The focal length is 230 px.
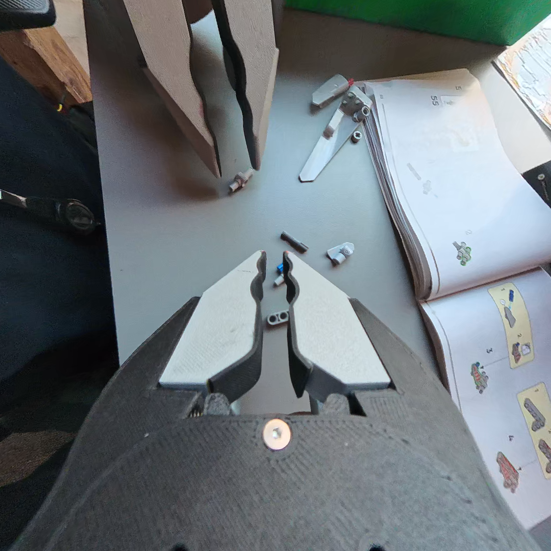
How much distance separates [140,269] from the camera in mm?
163

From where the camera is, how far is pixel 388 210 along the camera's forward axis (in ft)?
0.65

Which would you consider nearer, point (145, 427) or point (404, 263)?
point (145, 427)

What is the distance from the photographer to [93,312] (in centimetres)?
22.0

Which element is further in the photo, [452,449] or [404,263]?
[404,263]

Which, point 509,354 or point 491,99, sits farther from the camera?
point 491,99

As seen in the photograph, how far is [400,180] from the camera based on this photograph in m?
0.19

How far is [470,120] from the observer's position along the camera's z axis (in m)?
0.21

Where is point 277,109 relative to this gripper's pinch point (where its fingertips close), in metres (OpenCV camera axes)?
(0.002, -0.123, 0.038)

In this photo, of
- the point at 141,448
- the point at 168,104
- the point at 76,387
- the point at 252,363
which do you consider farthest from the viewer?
the point at 76,387

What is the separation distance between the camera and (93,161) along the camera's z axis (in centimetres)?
23.8

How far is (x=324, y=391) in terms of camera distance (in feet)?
0.22

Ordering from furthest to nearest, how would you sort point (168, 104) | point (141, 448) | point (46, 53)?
point (46, 53) → point (168, 104) → point (141, 448)

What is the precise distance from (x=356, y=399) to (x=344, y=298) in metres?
0.04

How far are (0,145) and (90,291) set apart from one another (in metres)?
0.12

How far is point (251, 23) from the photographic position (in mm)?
116

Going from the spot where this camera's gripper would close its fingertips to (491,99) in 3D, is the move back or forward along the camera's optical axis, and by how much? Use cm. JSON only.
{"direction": "forward", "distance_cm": 7.2}

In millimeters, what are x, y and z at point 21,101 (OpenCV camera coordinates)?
(-194, -133, 177)

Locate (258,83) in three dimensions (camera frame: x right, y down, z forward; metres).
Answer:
(-0.010, -0.109, 0.131)

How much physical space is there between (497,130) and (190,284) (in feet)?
1.03

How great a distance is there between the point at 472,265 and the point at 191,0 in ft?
0.85

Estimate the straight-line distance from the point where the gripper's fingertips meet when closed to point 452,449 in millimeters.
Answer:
121

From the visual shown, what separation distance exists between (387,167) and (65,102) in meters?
1.08

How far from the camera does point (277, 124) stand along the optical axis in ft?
0.62

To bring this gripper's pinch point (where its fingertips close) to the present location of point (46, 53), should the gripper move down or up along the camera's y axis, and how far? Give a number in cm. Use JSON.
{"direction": "up", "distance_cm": 61.7}

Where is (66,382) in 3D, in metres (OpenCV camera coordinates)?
(-0.253, 0.130, 0.280)

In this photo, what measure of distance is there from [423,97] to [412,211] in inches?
4.34
